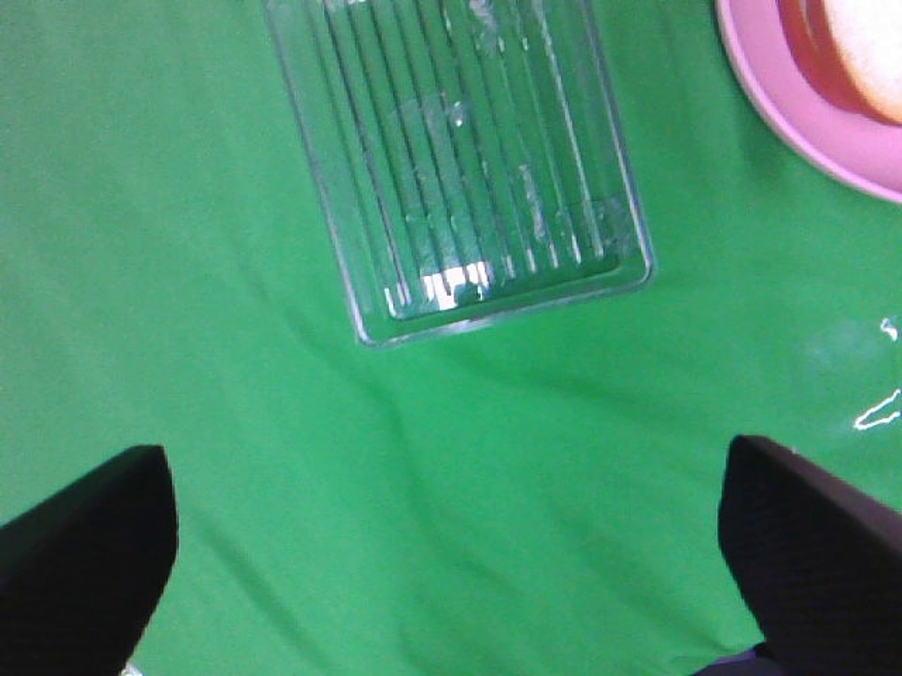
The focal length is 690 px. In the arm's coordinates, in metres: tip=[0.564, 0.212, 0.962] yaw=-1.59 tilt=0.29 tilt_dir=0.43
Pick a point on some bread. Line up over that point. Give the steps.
Bread: pixel (843, 41)
Going straight down, the gripper lands at: (498, 323)
Error right in the image ≈ 0.143 m
Error up in the image ≈ 0.127 m
Image right, in the arm's axes = (cos(yaw), sin(yaw)) = (cos(-1.59), sin(-1.59)) = (-0.019, -1.000)
Image up, in the arm's axes = (-sin(yaw), cos(yaw)) = (1.000, -0.019)
Move = error right × image right + error up × image up = 0.143 × (-0.019, -1.000) + 0.127 × (1.000, -0.019) = (0.124, -0.145) m
New position = tip + move = (0.564, 0.212) + (0.124, -0.145) = (0.688, 0.067) m
Length of the move = √(0.124² + (-0.145)²) = 0.191 m
Lined up already (within 0.02 m)? 0.191 ≥ 0.02, so no
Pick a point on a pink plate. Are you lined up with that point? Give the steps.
Pink plate: pixel (856, 148)
Going straight down, the gripper lands at: (498, 323)
Error right in the image ≈ 0.153 m
Error up in the image ≈ 0.083 m
Image right, in the arm's axes = (cos(yaw), sin(yaw)) = (cos(-1.59), sin(-1.59)) = (-0.019, -1.000)
Image up, in the arm's axes = (-sin(yaw), cos(yaw)) = (1.000, -0.019)
Move = error right × image right + error up × image up = 0.153 × (-0.019, -1.000) + 0.083 × (1.000, -0.019) = (0.080, -0.155) m
New position = tip + move = (0.564, 0.212) + (0.080, -0.155) = (0.644, 0.057) m
Length of the move = √(0.080² + (-0.155)²) = 0.174 m
Lined up (within 0.02 m)? 0.174 ≥ 0.02, so no
